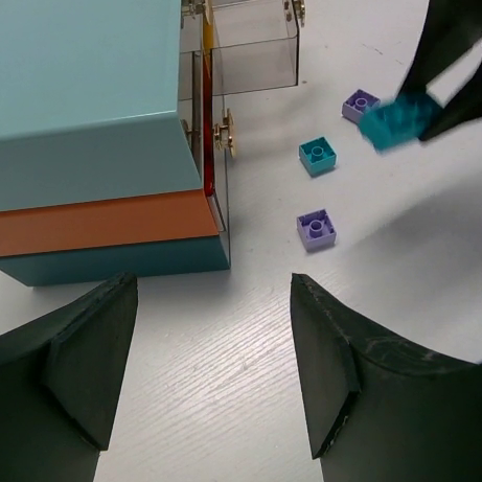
Operator: Going by the picture, should the teal lego at (391, 124) be shifted right or left to make it more off-centre?
Options: right | left
Robot: right
Operator: If this image were shown on a transparent display and viewed from its back, is the gold knob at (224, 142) to the right or left of the teal lego at (391, 124)?
Options: right | left
Robot: right
Operator: Viewing this photo on a small screen that starts at the top and scrolls down, which of the lavender lego at (316, 231) or the gold knob comes into view first?
Options: the gold knob | the lavender lego
Robot: the gold knob
Operator: Suppose another picture is butted against this photo's right edge. Is the lavender lego at (316, 231) nearer that shared border than the opposite edge?
Options: yes | no
Robot: yes
Operator: Is it untrue that the gold knob is not right of the lavender lego at (316, 231)?
Options: yes | no
Robot: no
